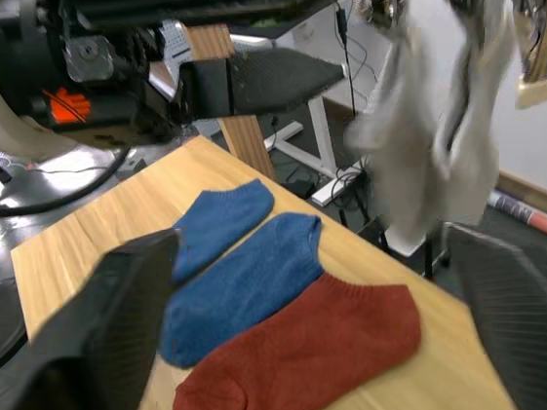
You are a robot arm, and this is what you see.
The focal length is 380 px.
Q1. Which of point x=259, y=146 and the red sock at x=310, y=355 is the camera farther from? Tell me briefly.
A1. I think point x=259, y=146.

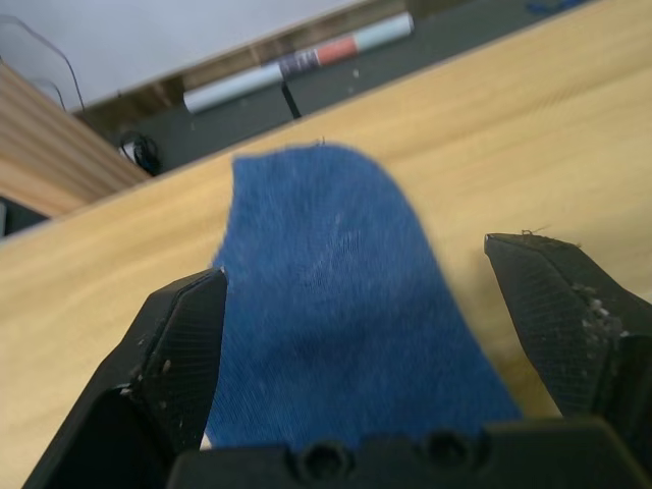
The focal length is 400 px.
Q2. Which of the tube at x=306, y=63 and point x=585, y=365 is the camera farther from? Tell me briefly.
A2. I think the tube at x=306, y=63.

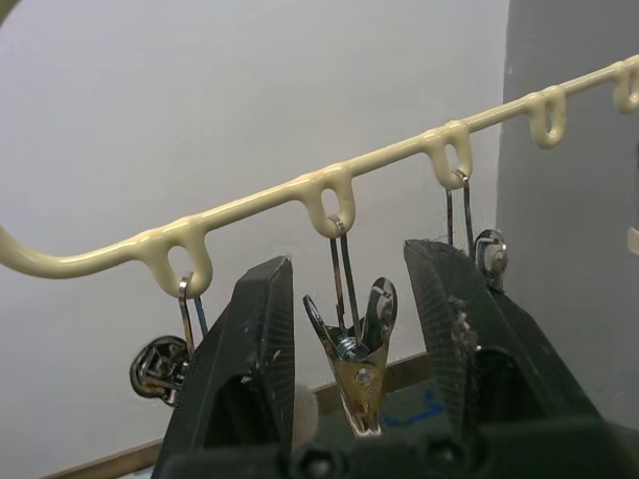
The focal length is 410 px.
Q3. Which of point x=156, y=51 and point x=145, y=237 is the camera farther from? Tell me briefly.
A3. I think point x=156, y=51.

